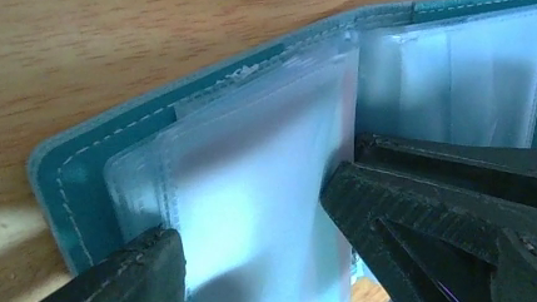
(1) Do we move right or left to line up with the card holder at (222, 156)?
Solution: Left.
